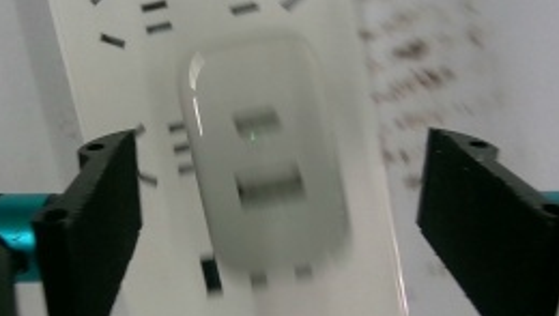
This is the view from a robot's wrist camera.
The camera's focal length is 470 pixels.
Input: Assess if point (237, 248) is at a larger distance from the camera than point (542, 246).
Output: yep
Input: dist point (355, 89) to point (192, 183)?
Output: The straight-line distance between point (355, 89) and point (192, 183) is 0.055 m.
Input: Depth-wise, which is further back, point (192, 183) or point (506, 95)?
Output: Of point (192, 183) and point (506, 95), the camera is farther from point (506, 95).
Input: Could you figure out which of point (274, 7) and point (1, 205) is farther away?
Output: Comparing how far point (274, 7) and point (1, 205) are from the camera, the farther is point (274, 7).
